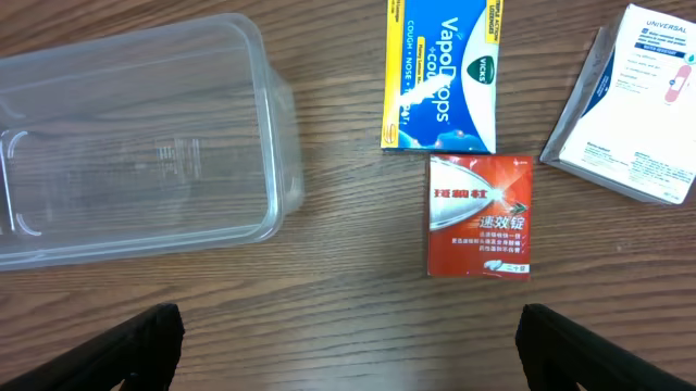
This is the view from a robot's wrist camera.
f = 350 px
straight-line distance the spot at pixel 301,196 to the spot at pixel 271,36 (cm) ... 13.9
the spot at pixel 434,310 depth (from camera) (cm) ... 28.7
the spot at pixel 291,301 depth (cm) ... 30.5
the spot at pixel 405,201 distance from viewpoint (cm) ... 28.7
